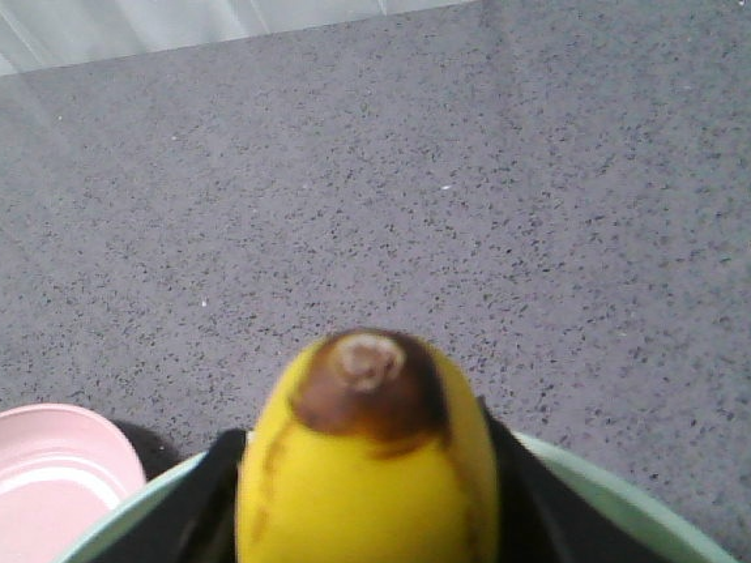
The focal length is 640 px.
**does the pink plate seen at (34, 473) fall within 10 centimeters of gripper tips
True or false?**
false

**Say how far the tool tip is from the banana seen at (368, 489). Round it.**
5 centimeters

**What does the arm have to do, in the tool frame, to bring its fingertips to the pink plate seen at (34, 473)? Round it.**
16 centimeters left / 12 centimeters down / 16 centimeters forward

